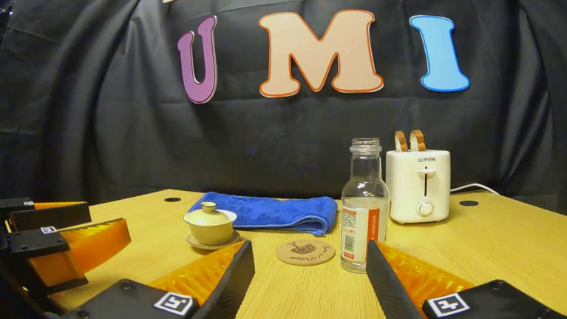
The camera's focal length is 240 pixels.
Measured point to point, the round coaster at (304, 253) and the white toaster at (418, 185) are 25.0 cm apart.
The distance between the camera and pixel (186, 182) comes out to 79.7 cm.
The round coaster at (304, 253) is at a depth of 32.9 cm.
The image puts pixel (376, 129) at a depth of 59.5 cm.
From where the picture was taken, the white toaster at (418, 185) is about 38.6 cm away.
